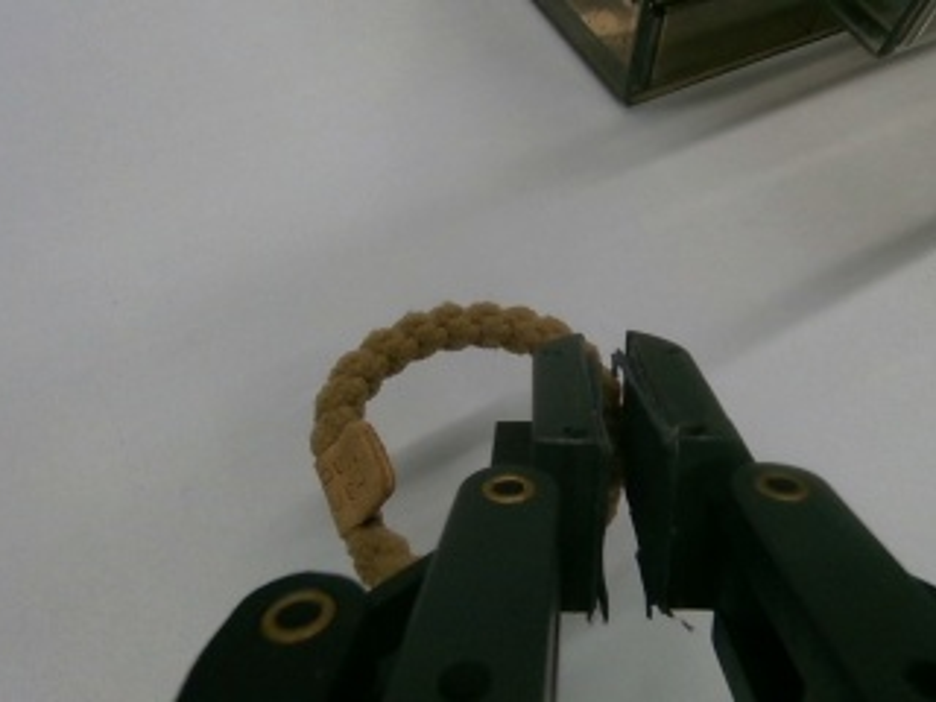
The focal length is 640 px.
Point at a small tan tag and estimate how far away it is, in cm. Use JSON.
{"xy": [355, 463], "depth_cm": 9.1}
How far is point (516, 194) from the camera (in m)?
0.190
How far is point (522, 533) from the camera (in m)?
0.061
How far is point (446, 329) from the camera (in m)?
0.101
